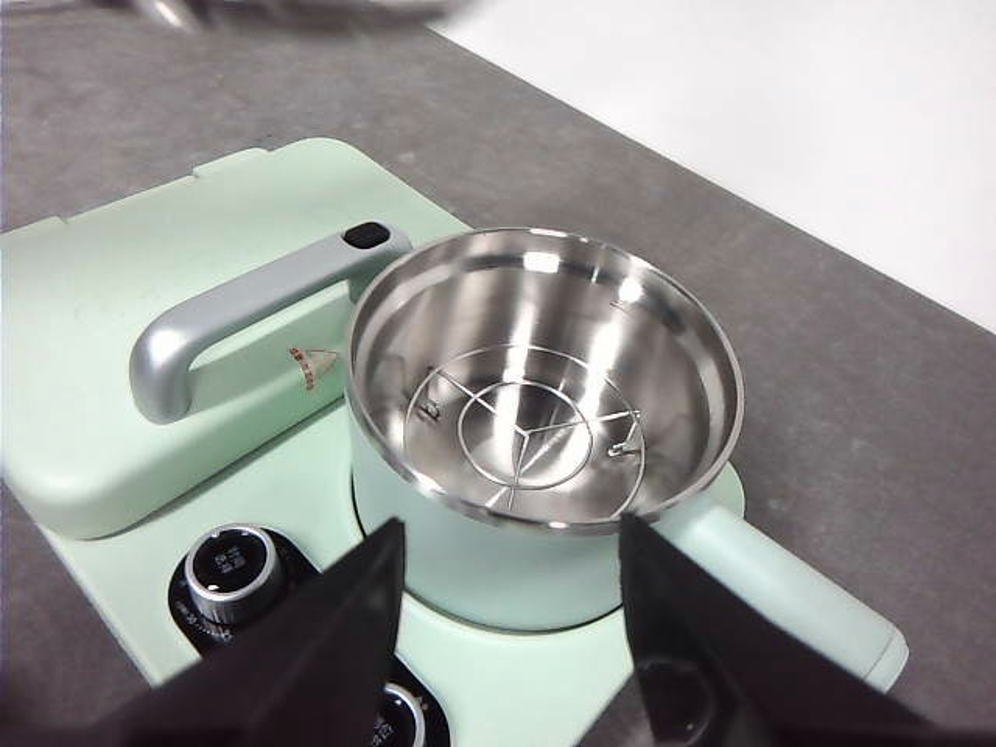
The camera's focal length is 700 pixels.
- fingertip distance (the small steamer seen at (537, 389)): 8 in.
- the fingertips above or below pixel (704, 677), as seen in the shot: Above.
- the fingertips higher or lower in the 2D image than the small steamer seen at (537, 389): Lower.
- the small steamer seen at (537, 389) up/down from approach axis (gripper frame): 2 in down.
